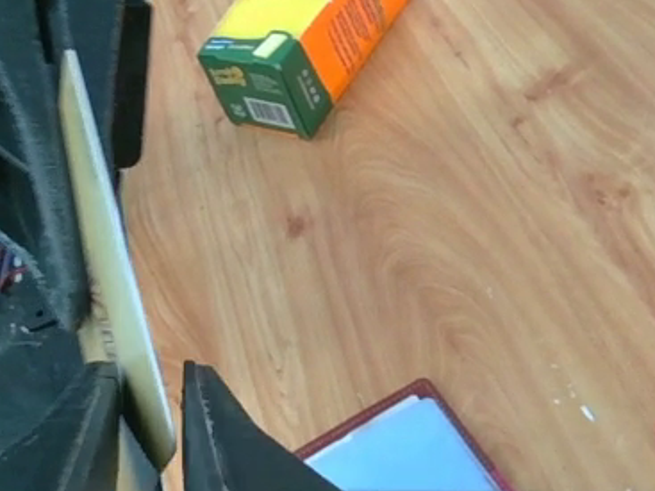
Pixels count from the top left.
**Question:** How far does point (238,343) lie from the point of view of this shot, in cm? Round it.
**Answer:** 45 cm

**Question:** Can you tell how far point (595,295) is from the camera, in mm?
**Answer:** 409 mm

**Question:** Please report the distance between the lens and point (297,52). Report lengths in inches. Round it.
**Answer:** 19 in

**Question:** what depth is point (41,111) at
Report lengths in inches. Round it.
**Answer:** 6 in

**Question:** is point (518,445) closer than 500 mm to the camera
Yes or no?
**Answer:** yes

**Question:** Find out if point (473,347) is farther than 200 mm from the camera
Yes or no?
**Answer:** yes

